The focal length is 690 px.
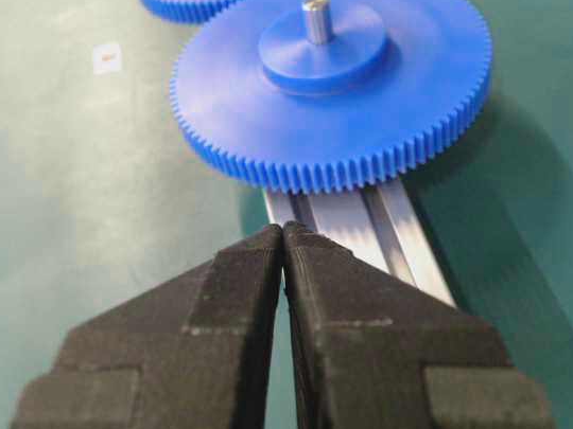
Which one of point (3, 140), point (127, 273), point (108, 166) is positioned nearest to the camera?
point (127, 273)

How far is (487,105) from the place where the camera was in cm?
35.9

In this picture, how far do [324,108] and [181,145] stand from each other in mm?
112

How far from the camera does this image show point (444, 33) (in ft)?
1.046

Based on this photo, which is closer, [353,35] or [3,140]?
[353,35]

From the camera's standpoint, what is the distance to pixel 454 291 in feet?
0.940

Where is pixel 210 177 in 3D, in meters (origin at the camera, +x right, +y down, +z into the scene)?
(-0.040, -0.019, 0.362)

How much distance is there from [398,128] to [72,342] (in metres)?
0.221

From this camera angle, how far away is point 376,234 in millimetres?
301

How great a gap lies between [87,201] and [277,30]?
0.136 m

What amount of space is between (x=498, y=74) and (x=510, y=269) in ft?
0.432

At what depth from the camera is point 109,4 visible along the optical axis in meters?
0.506

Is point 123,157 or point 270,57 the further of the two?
point 123,157

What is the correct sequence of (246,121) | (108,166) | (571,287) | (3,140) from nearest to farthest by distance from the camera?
(571,287) < (246,121) < (108,166) < (3,140)

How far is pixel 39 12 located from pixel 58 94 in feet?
0.381

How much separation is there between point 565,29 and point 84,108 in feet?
0.939

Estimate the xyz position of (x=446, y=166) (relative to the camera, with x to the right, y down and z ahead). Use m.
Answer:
(0.078, -0.023, 0.335)

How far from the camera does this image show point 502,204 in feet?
1.025

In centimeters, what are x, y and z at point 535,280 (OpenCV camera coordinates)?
(10.2, 2.7, 28.3)

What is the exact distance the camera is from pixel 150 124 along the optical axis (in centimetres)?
40.3

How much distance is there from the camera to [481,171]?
1.079 ft

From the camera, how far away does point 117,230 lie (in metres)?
0.350

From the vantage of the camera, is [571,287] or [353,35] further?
[353,35]
